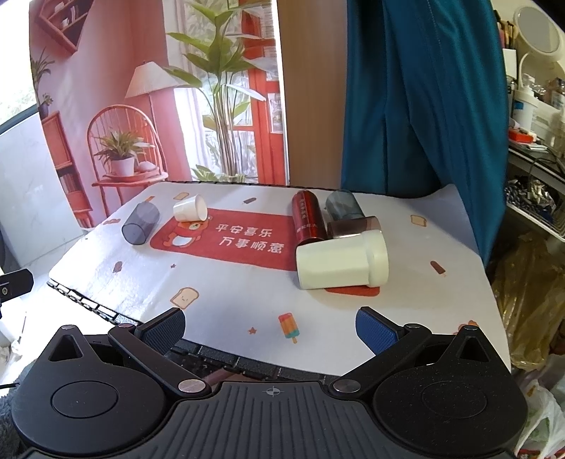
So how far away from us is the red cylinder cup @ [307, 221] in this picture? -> 0.483 meters
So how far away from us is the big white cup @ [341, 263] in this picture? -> 0.376 meters
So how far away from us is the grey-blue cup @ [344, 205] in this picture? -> 0.521 meters
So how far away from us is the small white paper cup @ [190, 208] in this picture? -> 0.591 meters
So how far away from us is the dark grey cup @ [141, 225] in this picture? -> 0.541 meters
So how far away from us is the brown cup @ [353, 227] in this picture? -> 0.457 meters
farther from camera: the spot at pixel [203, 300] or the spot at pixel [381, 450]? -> The spot at pixel [203, 300]
